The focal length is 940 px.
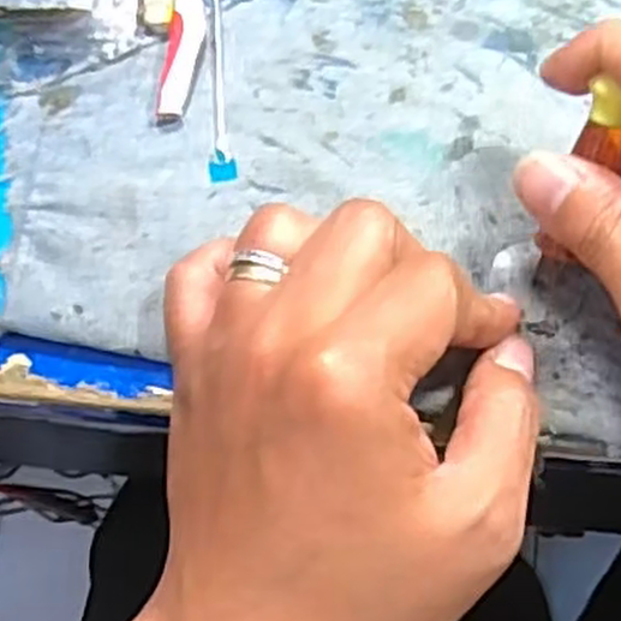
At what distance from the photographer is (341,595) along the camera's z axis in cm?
22.7

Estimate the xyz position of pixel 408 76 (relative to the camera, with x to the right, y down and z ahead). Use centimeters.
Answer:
(3.2, -7.7, 30.8)

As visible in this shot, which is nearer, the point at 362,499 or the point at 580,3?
the point at 362,499

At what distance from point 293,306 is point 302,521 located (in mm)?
55

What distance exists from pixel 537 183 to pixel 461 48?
0.250ft

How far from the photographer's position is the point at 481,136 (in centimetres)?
29.8

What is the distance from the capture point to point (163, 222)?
0.974ft

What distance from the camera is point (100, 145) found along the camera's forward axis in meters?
0.31

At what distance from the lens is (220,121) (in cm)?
30.8

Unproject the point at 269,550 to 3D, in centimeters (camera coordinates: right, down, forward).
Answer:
(-1.0, 5.9, 22.9)

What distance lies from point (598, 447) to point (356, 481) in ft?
0.28

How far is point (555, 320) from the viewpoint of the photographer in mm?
280

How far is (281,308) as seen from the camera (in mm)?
246

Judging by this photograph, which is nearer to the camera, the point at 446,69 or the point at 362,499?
the point at 362,499

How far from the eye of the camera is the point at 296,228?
265mm

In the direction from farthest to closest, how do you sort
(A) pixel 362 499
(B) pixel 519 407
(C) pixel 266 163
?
(C) pixel 266 163
(B) pixel 519 407
(A) pixel 362 499

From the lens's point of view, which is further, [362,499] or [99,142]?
[99,142]

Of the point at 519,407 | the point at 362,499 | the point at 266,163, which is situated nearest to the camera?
the point at 362,499

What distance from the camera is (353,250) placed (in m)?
0.25

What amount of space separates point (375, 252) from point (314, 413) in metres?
0.05

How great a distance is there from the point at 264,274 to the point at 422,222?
58mm

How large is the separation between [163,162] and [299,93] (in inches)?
1.98

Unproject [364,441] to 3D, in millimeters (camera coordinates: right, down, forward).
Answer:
(13, 31, 222)
